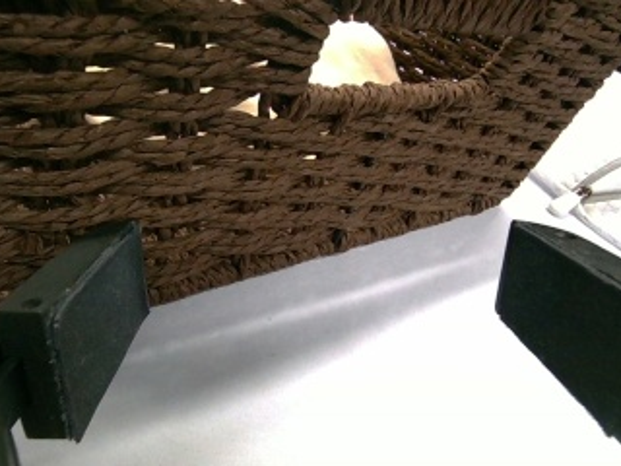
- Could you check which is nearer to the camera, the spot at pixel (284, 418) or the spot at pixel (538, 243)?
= spot at pixel (538, 243)
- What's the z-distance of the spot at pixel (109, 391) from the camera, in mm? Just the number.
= 124
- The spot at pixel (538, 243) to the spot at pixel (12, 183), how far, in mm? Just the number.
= 113
